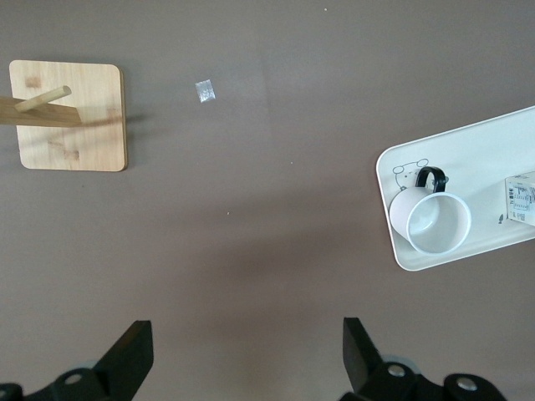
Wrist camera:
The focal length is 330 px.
- Should a planner that only sees the left half of the picture be able to grasp the black handle?
= no
- Suppose the black handle stays put and the gripper edges right from the camera's view. Does the gap between them shrink?
= yes
